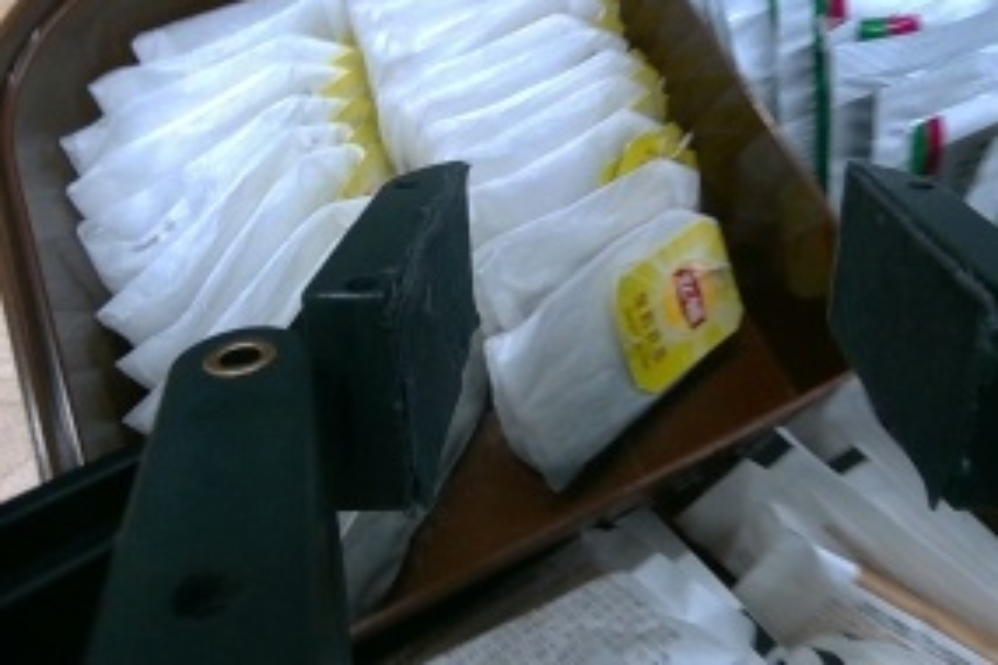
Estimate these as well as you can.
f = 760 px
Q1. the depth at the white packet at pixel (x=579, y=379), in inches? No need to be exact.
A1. It's 6 inches away.

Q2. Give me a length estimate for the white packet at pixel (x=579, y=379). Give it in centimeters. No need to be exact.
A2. About 6 centimeters, I think.

